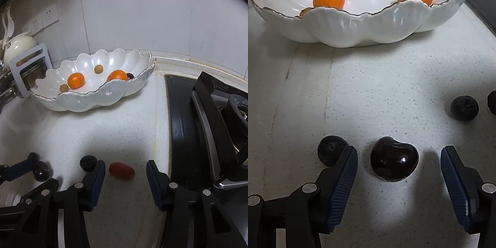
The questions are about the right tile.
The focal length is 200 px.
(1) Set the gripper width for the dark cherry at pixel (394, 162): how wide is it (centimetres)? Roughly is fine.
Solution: 3 centimeters.
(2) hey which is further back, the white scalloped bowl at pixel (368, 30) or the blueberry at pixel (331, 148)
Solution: The white scalloped bowl.
